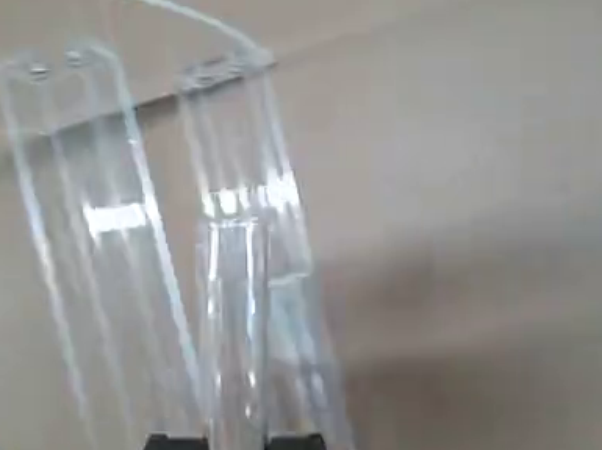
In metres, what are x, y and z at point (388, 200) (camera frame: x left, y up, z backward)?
(-0.048, 0.013, -0.341)

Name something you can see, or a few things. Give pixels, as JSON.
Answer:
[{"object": "thermometer", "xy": [235, 441]}]

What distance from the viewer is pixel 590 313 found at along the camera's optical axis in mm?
322

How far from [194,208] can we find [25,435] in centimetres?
19.3

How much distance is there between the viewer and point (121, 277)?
0.369m

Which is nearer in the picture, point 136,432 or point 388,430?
point 388,430

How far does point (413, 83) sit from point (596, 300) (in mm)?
151

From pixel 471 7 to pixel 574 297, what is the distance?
16.3 centimetres

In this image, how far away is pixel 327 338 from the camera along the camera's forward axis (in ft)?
1.139

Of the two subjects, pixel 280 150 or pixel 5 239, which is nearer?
pixel 280 150

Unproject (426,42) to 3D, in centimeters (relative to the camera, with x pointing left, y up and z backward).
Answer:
(-6.7, 9.7, -33.7)

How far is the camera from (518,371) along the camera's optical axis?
328 mm

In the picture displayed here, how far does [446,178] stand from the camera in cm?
33.5

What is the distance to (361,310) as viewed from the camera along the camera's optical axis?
34.4 centimetres

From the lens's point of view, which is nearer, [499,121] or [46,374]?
[499,121]

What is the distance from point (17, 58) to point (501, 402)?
35.7 cm

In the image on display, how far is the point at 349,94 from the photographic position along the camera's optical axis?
1.130 feet

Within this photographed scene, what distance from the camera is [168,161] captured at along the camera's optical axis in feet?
1.192
